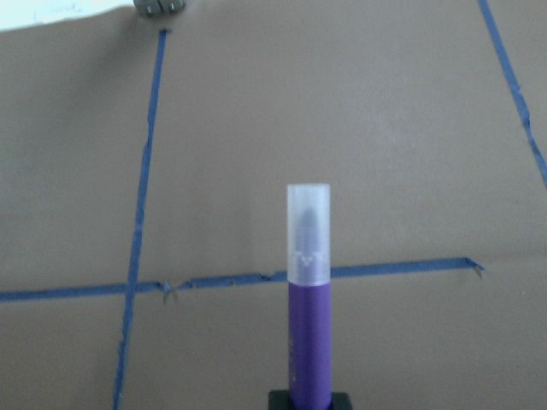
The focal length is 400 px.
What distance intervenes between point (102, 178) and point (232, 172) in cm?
15.8

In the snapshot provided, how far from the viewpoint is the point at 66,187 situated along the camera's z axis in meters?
0.47

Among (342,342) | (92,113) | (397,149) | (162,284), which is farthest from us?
(92,113)

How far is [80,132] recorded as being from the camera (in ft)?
1.68

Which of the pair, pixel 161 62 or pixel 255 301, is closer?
pixel 255 301

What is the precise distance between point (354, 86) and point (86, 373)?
415mm

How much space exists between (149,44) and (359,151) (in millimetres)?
351

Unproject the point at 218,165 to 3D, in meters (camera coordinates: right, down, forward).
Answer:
(-0.064, -0.044, 0.451)

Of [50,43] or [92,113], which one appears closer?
[92,113]

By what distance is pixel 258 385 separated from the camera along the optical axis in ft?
1.08

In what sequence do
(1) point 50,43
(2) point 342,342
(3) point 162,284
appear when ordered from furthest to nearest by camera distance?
(1) point 50,43
(3) point 162,284
(2) point 342,342

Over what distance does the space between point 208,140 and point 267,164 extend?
3.32 inches

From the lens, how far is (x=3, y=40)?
0.64m

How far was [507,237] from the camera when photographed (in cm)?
35.8

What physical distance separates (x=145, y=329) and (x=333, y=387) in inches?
7.00

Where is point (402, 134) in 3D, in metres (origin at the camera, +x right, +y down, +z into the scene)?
(0.139, -0.076, 0.432)

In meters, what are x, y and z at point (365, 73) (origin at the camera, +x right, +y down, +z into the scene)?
(0.112, -0.161, 0.485)

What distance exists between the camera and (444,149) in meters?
0.41

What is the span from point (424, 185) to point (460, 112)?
0.10 meters

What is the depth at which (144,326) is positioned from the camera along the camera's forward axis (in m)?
0.37

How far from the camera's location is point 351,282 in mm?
360

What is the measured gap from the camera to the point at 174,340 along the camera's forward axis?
35.9cm

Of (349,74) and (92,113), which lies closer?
(349,74)
